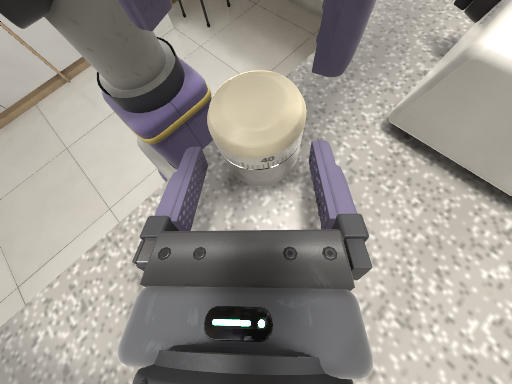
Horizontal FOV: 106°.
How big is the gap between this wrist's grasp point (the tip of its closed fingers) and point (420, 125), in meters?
0.120

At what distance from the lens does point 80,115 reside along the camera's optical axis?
54.90 inches

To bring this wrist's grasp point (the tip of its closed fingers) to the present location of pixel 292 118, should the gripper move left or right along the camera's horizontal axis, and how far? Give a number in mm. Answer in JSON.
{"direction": "right", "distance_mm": 20}

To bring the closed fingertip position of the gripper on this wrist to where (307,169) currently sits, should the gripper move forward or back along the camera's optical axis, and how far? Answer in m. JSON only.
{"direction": "forward", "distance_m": 0.033}

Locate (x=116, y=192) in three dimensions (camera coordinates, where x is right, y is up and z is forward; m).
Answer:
(-0.840, -0.003, 1.168)

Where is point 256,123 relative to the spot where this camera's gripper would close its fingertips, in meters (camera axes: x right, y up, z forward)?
(0.000, 0.012, -0.022)

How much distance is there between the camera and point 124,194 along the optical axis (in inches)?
45.60

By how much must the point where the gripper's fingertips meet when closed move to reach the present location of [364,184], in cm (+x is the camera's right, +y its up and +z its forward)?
(8.5, -2.0, 2.5)

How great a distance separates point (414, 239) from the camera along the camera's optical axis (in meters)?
0.137

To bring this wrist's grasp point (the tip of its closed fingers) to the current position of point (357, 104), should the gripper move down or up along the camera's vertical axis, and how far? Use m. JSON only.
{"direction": "up", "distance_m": 0.054}

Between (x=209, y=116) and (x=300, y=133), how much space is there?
55 millimetres

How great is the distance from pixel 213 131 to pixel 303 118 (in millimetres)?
53

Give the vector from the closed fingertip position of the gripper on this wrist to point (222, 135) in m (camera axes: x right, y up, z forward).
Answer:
(-0.019, 0.007, -0.018)

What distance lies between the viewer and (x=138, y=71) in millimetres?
251

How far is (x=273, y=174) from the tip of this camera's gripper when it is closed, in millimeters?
21

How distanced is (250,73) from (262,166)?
0.190 feet

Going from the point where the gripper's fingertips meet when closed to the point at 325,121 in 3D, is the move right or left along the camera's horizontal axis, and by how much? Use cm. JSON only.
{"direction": "right", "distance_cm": 6.2}

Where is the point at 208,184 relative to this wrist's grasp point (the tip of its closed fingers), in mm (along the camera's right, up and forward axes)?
(-41, -19, 38)

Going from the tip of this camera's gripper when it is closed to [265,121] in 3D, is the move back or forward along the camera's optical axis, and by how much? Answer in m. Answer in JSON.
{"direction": "back", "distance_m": 0.022}

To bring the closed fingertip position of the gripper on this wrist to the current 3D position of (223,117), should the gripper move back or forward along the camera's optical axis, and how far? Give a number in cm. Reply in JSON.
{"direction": "back", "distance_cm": 1.7}
